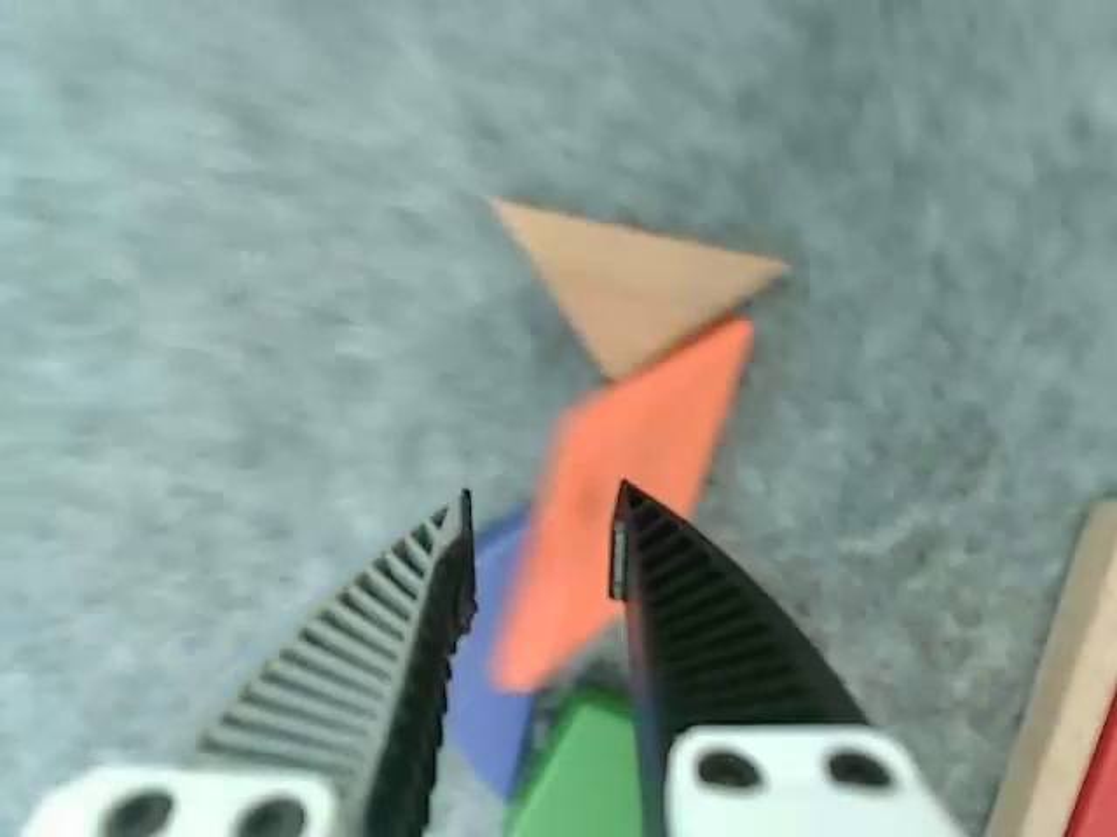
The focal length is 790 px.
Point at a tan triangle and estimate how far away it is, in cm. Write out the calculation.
Position in the image: (637, 276)
Opposite edges: (606, 378), (639, 229)
Size in the image = sqrt((639 - 606)**2 + (378 - 229)**2) = 153 px
Physical size ~ 2.5 cm
Distance from the camera = focal length * physical size / size in the image = 790 * 2.5 / 153 = 12.9 cm
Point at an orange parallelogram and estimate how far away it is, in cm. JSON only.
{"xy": [636, 424], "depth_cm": 12.8}
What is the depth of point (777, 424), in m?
0.138
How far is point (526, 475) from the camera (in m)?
0.137
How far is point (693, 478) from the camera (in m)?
0.137
